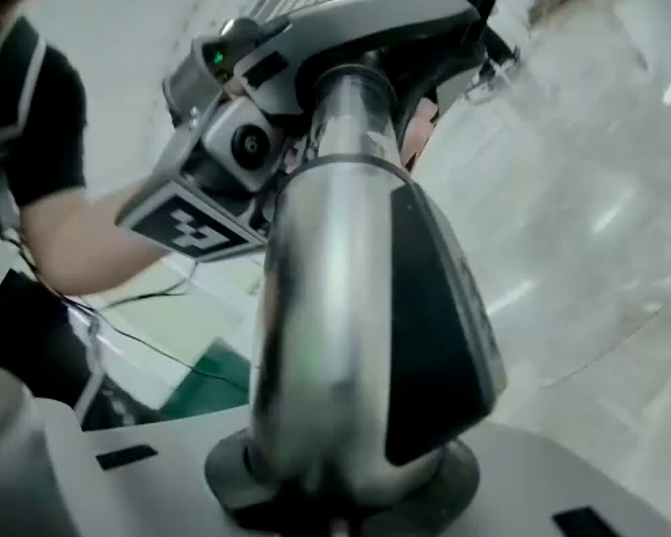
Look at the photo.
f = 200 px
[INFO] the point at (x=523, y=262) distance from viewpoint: 34.4 centimeters
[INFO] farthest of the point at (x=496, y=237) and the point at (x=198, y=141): the point at (x=496, y=237)
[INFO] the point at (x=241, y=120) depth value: 8.7 centimeters
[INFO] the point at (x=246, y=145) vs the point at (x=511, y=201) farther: the point at (x=511, y=201)
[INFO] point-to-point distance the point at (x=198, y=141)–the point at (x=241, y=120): 2.5 centimeters
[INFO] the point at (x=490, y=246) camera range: 46.4 centimeters
